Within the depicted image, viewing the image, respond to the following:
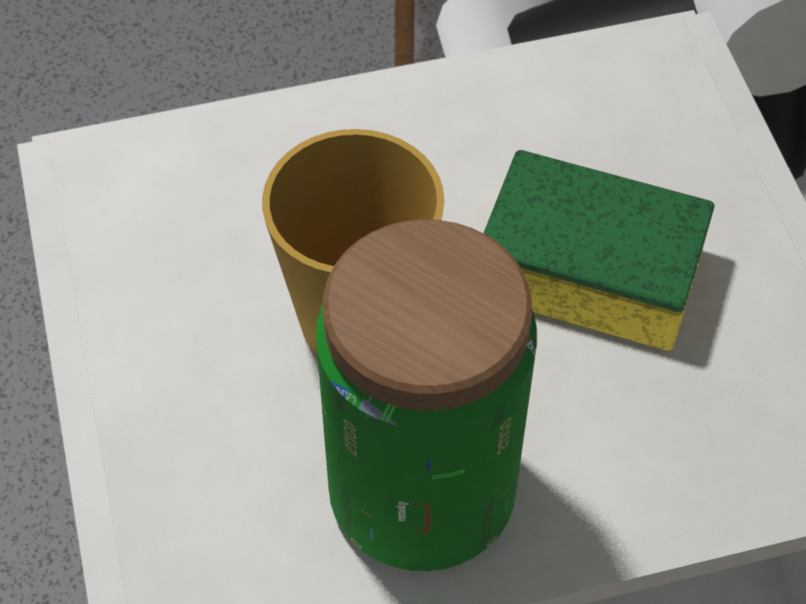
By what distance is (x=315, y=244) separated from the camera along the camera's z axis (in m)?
0.672

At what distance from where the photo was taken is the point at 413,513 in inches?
22.55

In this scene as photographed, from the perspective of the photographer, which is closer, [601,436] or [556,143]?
[601,436]

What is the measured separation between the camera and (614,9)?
1.078 meters

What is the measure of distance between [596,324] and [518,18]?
0.529 metres

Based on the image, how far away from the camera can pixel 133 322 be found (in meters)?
0.687

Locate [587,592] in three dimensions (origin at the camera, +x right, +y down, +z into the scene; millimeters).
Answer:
(74, 116, 620)

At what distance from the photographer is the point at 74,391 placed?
0.667m

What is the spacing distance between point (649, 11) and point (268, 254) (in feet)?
1.478

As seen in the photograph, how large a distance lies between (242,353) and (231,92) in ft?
6.034

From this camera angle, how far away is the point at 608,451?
65.2cm

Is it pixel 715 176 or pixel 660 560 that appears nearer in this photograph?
pixel 660 560

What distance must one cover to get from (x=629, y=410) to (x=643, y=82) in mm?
187

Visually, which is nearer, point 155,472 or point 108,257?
point 155,472

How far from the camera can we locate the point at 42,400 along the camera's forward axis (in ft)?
7.079

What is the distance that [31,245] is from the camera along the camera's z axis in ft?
7.559

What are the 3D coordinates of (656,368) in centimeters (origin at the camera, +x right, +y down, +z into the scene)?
(11.0, 2.9, 67.5)
